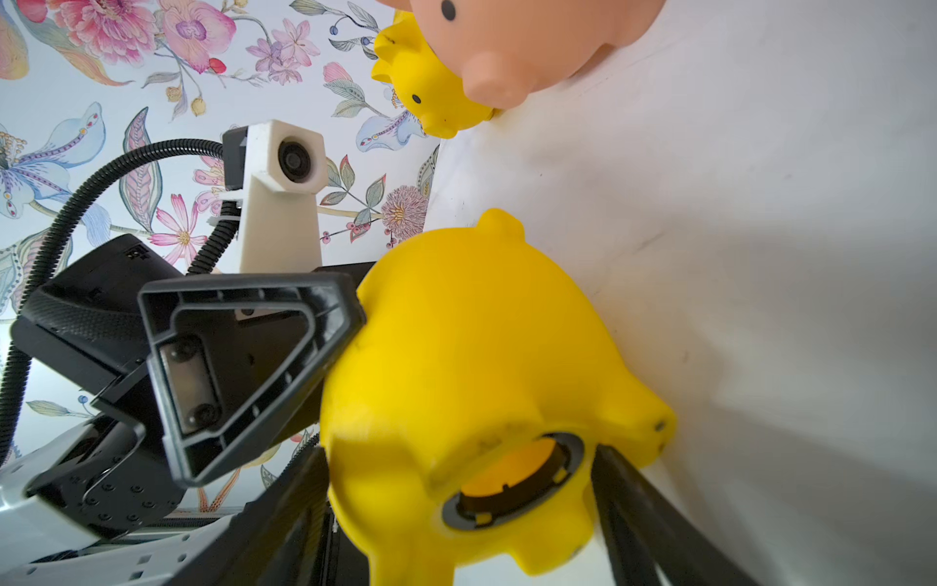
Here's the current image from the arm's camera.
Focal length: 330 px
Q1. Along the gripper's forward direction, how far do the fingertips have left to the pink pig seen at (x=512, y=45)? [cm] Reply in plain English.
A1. Ignoring sideways offset, the pink pig seen at (x=512, y=45) is ahead of the fingertips along the gripper's pointing direction by 9 centimetres.

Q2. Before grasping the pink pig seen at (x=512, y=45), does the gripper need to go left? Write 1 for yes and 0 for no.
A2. 0

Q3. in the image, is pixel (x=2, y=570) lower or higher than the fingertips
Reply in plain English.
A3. Pixel (x=2, y=570) is lower in the image.

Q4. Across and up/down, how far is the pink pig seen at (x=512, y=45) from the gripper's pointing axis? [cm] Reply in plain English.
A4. The sideways and vertical offset from the gripper's axis to the pink pig seen at (x=512, y=45) is 2 centimetres right and 11 centimetres up.

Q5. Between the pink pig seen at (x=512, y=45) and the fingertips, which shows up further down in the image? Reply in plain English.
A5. The fingertips are further down in the image.

